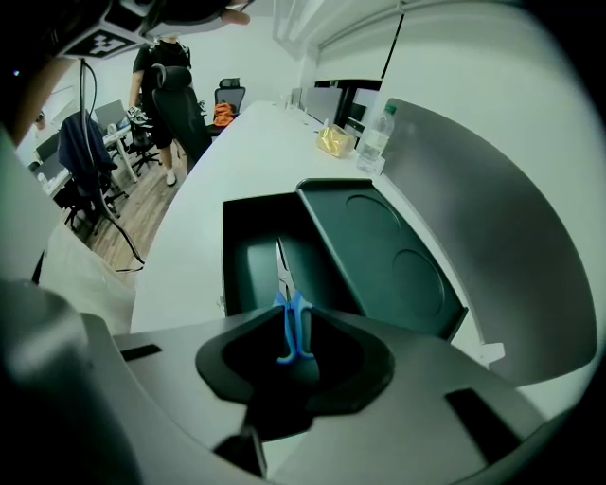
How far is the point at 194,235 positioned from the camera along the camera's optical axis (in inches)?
7.82

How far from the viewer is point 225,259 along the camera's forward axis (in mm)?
140

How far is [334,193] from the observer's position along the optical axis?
0.198 meters

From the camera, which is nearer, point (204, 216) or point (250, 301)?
point (250, 301)

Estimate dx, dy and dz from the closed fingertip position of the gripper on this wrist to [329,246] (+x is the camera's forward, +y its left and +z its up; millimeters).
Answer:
(36, -35, 46)

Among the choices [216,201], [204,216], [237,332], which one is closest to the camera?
[237,332]

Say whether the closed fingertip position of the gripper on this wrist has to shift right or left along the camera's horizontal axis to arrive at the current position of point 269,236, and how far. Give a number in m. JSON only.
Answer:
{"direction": "left", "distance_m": 0.044}

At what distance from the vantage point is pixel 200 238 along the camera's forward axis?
19.8 cm

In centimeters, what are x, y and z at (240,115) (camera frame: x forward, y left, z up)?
(76.9, 42.9, 87.8)

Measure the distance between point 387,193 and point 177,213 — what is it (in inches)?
20.82

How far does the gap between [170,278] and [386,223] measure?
311 mm

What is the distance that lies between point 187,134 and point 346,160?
2.923 ft

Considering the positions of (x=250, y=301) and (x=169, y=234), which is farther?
(x=169, y=234)

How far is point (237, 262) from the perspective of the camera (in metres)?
0.187

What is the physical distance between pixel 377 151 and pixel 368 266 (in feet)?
1.379

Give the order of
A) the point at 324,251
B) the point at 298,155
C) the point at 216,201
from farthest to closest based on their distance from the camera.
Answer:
1. the point at 298,155
2. the point at 216,201
3. the point at 324,251

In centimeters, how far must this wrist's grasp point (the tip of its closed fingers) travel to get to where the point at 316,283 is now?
8.5

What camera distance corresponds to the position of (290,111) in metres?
1.061

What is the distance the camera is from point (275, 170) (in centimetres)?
34.3

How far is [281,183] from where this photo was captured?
1.034 ft

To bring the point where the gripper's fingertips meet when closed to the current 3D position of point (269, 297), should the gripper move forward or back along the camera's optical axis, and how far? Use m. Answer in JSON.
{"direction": "forward", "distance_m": 0.061}

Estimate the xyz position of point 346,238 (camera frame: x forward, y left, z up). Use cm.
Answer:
(15.2, -4.8, 0.1)

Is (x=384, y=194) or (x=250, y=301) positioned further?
(x=384, y=194)

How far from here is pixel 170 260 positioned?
6.57 inches

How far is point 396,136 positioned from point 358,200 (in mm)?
377

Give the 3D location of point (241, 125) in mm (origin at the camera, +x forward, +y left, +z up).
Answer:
(585, 308, 586)

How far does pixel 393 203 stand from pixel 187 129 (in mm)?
1094
